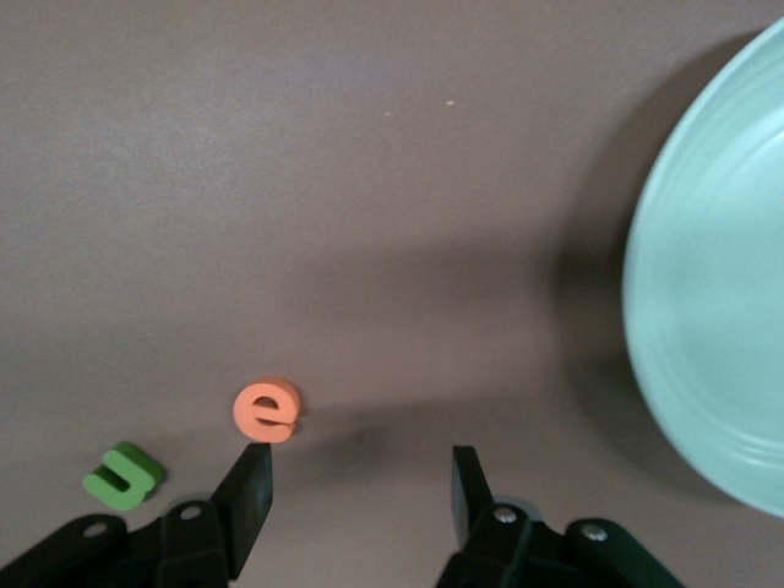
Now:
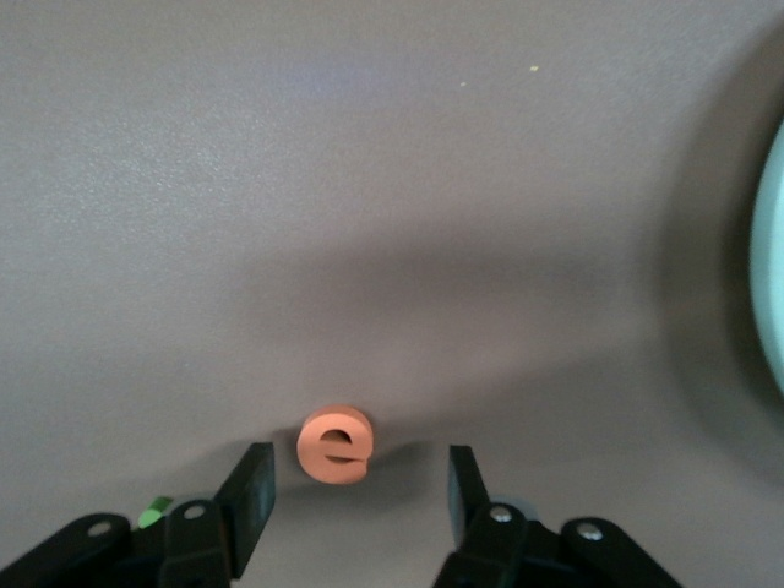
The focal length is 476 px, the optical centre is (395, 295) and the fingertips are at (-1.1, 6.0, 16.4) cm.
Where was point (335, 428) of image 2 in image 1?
[266, 395]
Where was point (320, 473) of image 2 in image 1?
[251, 432]
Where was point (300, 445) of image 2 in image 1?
[236, 407]
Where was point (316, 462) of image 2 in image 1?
[248, 422]
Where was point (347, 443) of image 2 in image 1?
[275, 409]
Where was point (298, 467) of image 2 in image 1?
[233, 424]
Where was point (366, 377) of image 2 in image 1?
[297, 356]
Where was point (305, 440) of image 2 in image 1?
[240, 403]
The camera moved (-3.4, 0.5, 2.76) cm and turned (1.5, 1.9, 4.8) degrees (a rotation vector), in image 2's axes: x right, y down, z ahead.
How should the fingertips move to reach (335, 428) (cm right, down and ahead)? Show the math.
In image 1: (266, 395)
Lens distortion: small
With the camera's turn undone = (266, 395) rotated by (-1.5, -1.9, -4.8) degrees = (258, 420)
Shift in x = 258 − 335 = -77 px
Pixels from centre = 258 − 395 = -137 px
Depth = (focal length × move right − pixels from centre × move ahead) / shift = (476 × (-3.4) − (-137) × 2.76) / (-77) = (-1618.4 − (-378.12)) / (-77) = -1240.28 / (-77) = 16.1 cm
Right of the camera = (x − centre x) × depth / focal length = (335 − 395) × 16.1 / 476 = -2.0 cm
Down from the camera = (y − centre y) × depth / focal length = (428 − 295) × 16.1 / 476 = 4.5 cm
Offset = (right, down, depth) − fingertips = (-2.0, 4.5, 16.1) − (-1.1, 6.0, 16.4) = (-0.9, -1.5, -0.3) cm
If I closed now, would that point be between the fingertips? maybe
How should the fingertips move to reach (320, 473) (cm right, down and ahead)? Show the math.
In image 1: (251, 432)
Lens distortion: small
With the camera's turn undone = (251, 432) rotated by (-1.5, -1.9, -4.8) degrees = (245, 460)
Shift in x = 245 − 320 = -75 px
Pixels from centre = 245 − 395 = -150 px
Depth = (focal length × move right − pixels from centre × move ahead) / shift = (476 × (-3.4) − (-150) × 2.76) / (-75) = (-1618.4 − (-414)) / (-75) = -1204.4 / (-75) = 16.1 cm
Right of the camera = (x − centre x) × depth / focal length = (320 − 395) × 16.1 / 476 = -2.5 cm
Down from the camera = (y − centre y) × depth / focal length = (473 − 295) × 16.1 / 476 = 6.0 cm
Offset = (right, down, depth) − fingertips = (-2.5, 6.0, 16.1) − (-1.1, 6.0, 16.4) = (-1.4, 0.0, -0.3) cm
If I closed now, would that point be between the fingertips? yes
